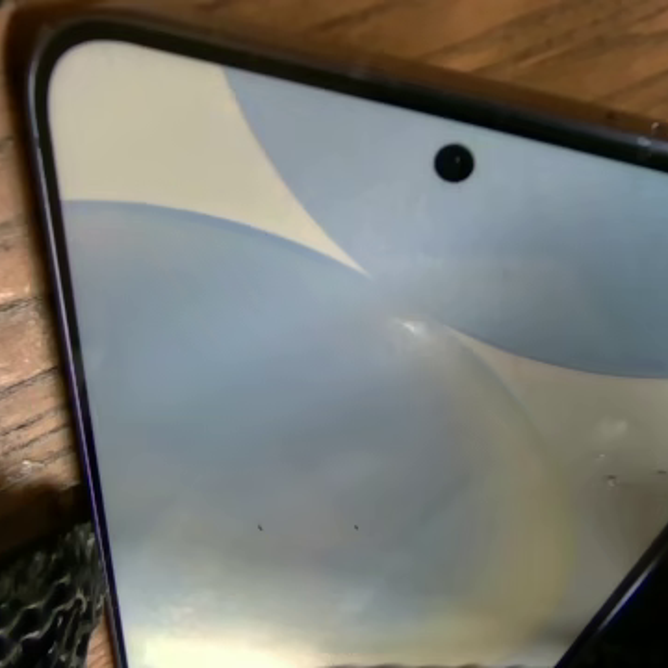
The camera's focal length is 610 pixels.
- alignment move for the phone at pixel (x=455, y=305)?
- 0.8 cm to the right, then 4.7 cm up
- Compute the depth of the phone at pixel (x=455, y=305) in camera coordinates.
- Approximately 6.5 cm
